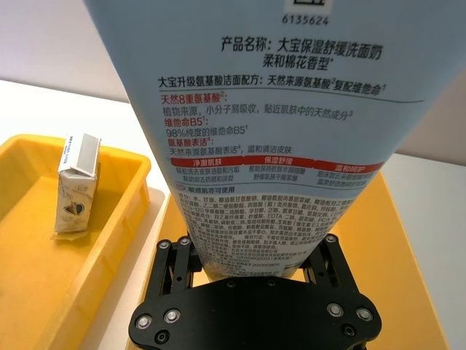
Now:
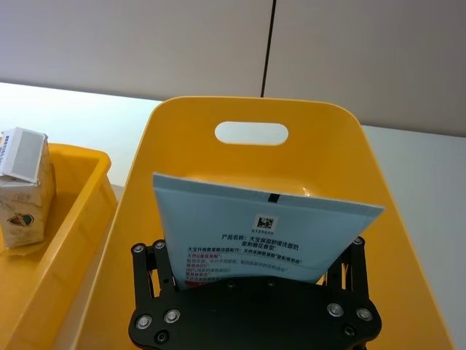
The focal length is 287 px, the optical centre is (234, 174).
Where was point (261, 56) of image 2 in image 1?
hidden
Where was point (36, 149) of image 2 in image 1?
[93, 148]
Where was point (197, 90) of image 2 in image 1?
hidden
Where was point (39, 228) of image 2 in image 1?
[86, 218]
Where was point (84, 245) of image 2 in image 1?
[124, 235]
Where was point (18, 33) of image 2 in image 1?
[73, 48]
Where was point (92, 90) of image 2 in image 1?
[129, 101]
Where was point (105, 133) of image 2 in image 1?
[140, 140]
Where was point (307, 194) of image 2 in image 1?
hidden
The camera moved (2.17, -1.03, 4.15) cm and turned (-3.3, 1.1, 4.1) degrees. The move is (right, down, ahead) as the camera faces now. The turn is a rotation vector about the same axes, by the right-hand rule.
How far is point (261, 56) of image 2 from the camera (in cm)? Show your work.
Same point in image 1: hidden, so can't triangulate
Depth by eye ≈ 39.6 cm
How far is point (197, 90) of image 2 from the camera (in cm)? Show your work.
Same point in image 1: hidden, so can't triangulate
Depth by eye ≈ 45.5 cm
